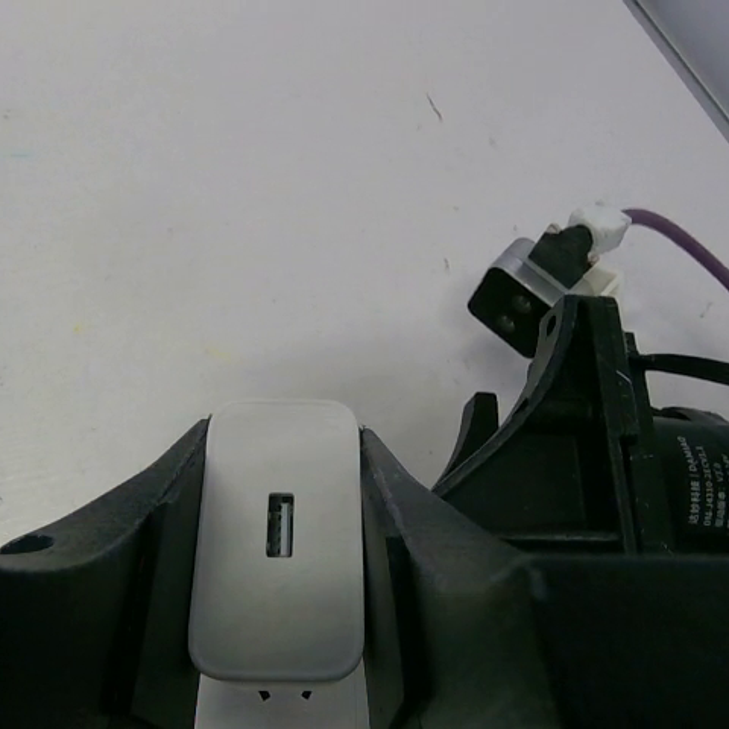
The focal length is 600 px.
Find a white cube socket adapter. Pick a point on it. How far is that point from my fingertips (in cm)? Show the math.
Where the fingertips would meet: at (290, 439), depth ≈ 14.9 cm
White cube socket adapter: at (277, 596), depth ≈ 10.5 cm
Ahead = object depth - fingertip depth = 10.5 - 14.9 = -4.4 cm
Right of the fingertips ≈ -0.1 cm
Down from the fingertips ≈ 2.3 cm
Straight-line distance = √(ahead² + right² + down²) = √((-4.4)² + (-0.1)² + 2.3²) = 5.0 cm
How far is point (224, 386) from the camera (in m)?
0.305
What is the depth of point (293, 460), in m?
0.118
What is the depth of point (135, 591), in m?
0.075
